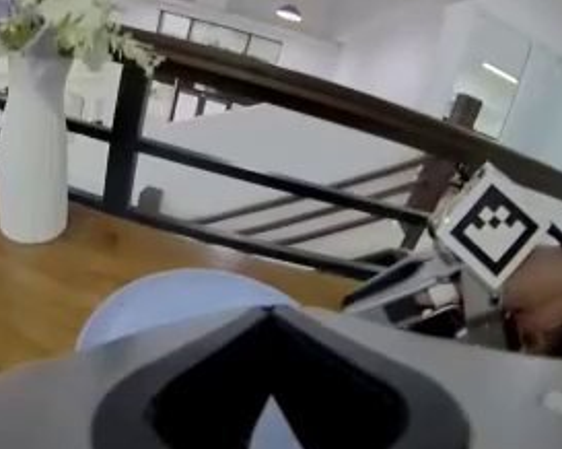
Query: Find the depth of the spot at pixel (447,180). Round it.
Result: Around 2.2 m
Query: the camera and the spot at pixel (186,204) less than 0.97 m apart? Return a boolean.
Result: False
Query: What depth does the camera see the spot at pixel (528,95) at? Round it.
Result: Around 2.9 m
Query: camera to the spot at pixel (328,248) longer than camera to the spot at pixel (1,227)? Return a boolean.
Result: True
